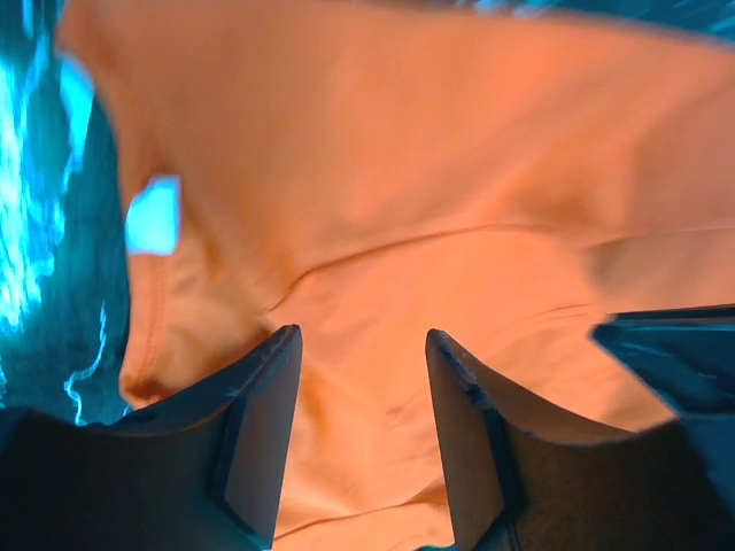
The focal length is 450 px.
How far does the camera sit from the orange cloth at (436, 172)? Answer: 21.5 cm
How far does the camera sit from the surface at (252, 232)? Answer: 19.2 cm
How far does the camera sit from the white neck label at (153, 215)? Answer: 17.3 cm
